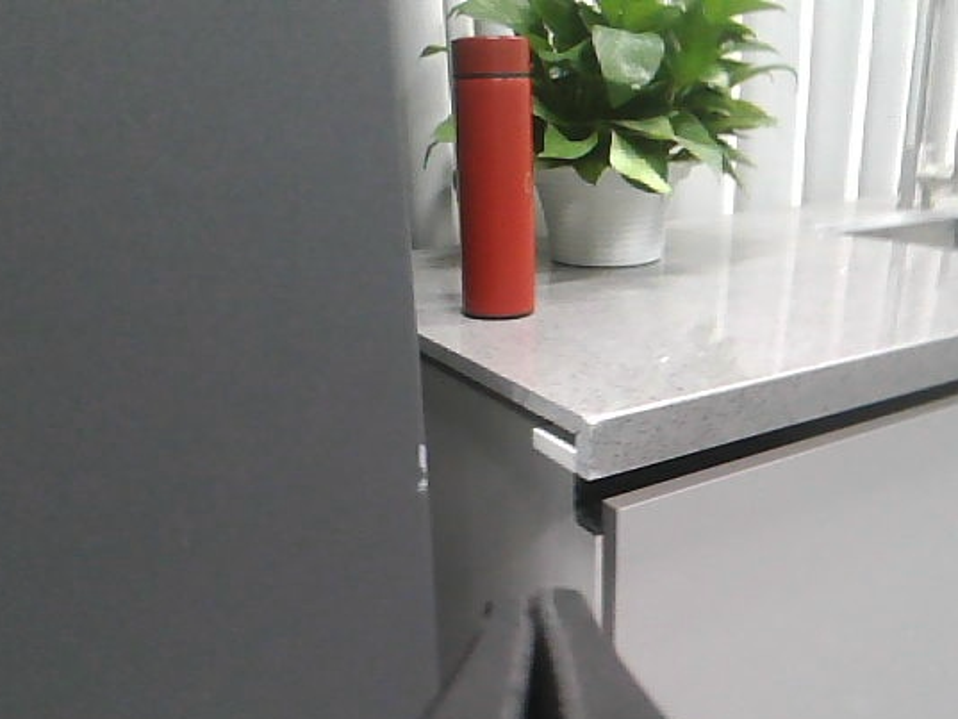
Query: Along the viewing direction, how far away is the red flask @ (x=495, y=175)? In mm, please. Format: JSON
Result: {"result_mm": 815}
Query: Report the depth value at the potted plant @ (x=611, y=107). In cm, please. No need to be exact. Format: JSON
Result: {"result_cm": 94}
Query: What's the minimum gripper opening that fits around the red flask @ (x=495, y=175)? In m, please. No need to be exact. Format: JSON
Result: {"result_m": 0.07}
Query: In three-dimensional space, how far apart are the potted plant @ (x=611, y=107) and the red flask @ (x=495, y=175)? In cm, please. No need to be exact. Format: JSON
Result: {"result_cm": 20}
